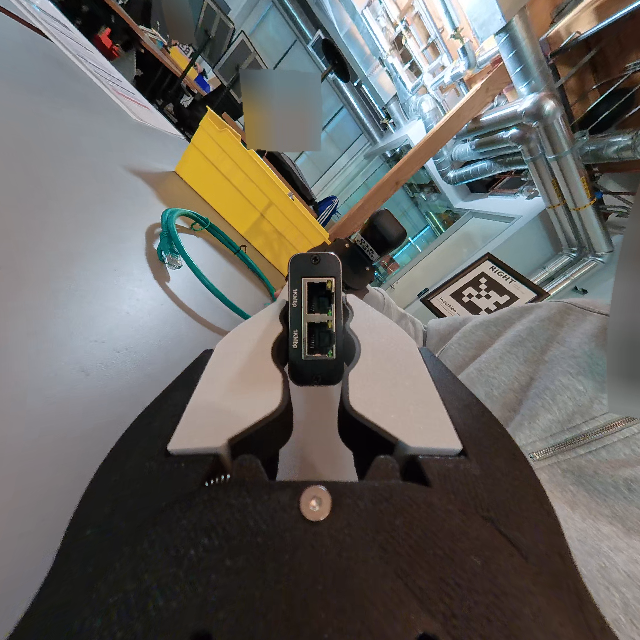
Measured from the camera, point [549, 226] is 111.3 inches away.
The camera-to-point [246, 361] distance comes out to 3.5 inches.
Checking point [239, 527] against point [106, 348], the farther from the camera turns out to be point [106, 348].
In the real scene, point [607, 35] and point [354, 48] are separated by 128.5 inches, point to point.
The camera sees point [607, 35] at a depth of 86.1 inches.
